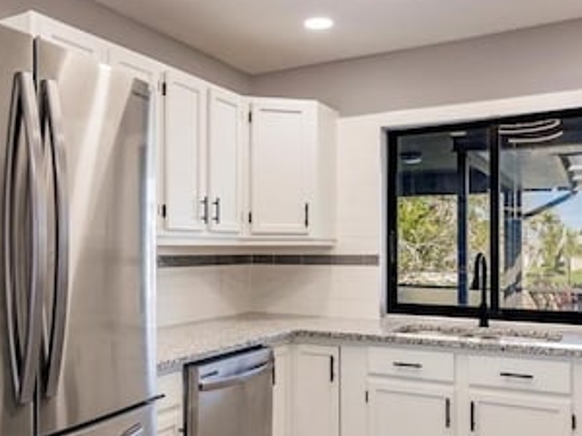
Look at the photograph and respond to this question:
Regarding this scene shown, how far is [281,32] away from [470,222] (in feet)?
5.04

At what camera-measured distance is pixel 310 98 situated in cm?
417

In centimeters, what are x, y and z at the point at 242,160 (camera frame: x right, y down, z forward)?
(-28, -31, 346)

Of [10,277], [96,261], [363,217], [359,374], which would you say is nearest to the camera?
[10,277]

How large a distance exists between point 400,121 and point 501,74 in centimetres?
60

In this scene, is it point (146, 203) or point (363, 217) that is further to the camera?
point (363, 217)

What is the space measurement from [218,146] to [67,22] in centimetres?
93

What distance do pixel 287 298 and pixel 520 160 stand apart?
5.31ft

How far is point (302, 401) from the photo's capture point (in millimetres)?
3259

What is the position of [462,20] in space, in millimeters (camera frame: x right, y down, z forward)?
(888, -1028, 3400)

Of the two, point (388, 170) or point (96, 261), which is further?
point (388, 170)

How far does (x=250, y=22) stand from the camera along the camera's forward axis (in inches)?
134

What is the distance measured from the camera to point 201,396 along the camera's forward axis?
2.48 m

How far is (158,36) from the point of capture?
351 centimetres

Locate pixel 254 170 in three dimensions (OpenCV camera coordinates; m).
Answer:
(-0.22, -0.27, 3.56)

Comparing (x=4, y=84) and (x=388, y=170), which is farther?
(x=388, y=170)

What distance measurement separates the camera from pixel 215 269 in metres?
3.82

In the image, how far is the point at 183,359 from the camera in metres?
2.42

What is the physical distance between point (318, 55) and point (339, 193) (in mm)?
882

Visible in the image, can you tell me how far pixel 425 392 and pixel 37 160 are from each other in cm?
222

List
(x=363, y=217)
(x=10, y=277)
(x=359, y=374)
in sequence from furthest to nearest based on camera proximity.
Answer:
(x=363, y=217)
(x=359, y=374)
(x=10, y=277)

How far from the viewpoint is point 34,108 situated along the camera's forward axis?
55.5 inches

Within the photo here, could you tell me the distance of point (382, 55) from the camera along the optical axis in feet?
13.0
